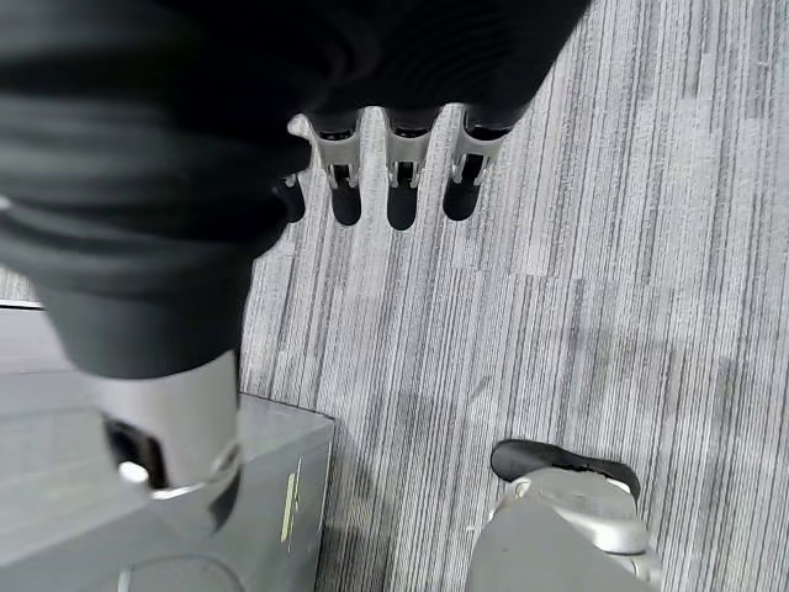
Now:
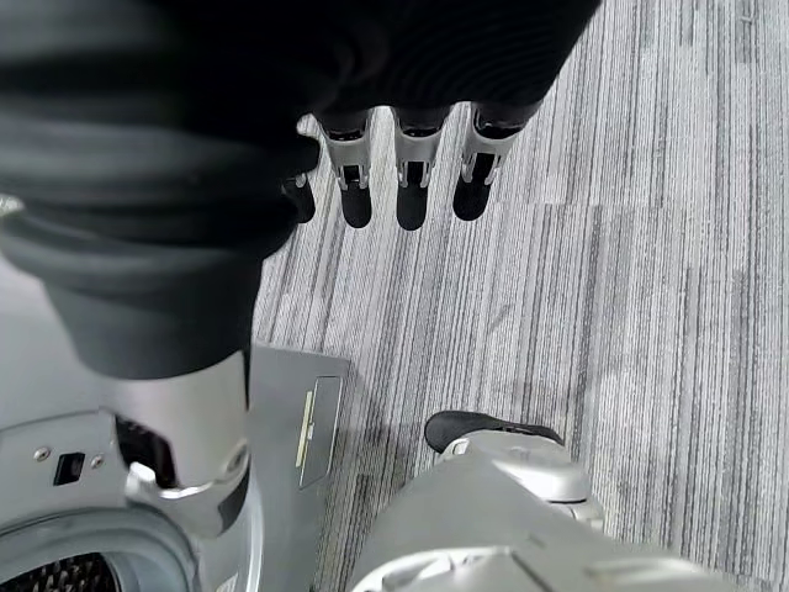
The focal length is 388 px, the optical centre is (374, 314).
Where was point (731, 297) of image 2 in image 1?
[715, 385]
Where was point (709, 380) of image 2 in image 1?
[684, 468]
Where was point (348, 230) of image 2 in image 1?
[337, 288]
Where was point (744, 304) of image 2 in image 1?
[728, 393]
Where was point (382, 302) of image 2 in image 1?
[369, 364]
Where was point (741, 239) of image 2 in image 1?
[732, 323]
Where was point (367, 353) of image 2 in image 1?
[356, 413]
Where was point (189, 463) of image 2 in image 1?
on the gripper
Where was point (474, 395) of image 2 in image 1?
[453, 462]
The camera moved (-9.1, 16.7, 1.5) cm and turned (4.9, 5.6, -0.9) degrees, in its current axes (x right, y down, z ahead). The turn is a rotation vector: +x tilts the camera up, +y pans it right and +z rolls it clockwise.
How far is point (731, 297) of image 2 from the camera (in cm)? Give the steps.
Match in image 1: (715, 385)
Lens distortion: small
Corrected for the turn = (715, 385) rotated by (-4.9, -5.6, 0.9) degrees = (657, 418)
Disparity in y = 418 - 297 = 121 px
Pixels from centre = 418 - 314 = 104 px
Depth = (focal length × move down - pixels from centre × move ahead) / disparity = (388 × 16.7 - 104 × 1.5) / 121 = (6479.6 - 156) / 121 = 6323.6 / 121 = 52.3 cm
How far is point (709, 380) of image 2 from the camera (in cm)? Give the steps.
Match in image 1: (684, 468)
Lens distortion: small
Corrected for the turn = (684, 468) rotated by (-4.9, -5.6, 0.9) degrees = (634, 500)
Disparity in y = 500 - 380 = 120 px
Pixels from centre = 500 - 314 = 186 px
Depth = (focal length × move down - pixels from centre × move ahead) / disparity = (388 × 16.7 - 186 × 1.5) / 120 = (6479.6 - 279) / 120 = 6200.6 / 120 = 51.7 cm
